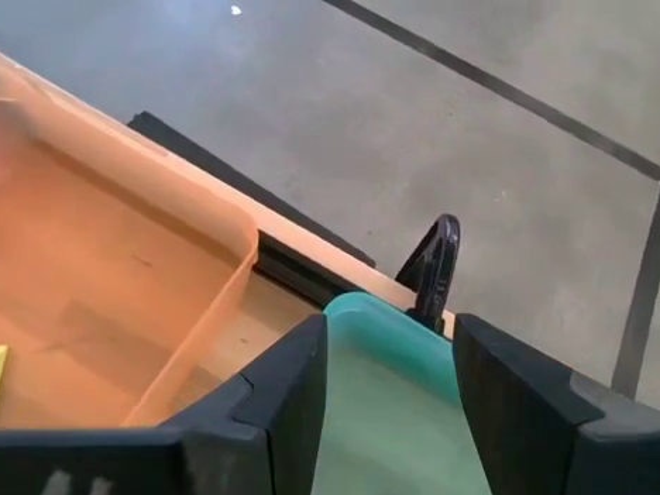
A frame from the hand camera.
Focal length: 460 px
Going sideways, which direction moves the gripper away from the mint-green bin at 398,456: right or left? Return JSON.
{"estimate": "left"}
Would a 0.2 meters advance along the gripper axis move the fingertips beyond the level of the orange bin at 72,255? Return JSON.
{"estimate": true}
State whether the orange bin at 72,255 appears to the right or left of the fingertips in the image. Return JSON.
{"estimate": "left"}
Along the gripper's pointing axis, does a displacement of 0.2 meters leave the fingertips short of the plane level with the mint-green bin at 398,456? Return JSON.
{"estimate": false}
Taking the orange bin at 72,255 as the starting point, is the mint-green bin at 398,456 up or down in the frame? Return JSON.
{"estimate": "down"}
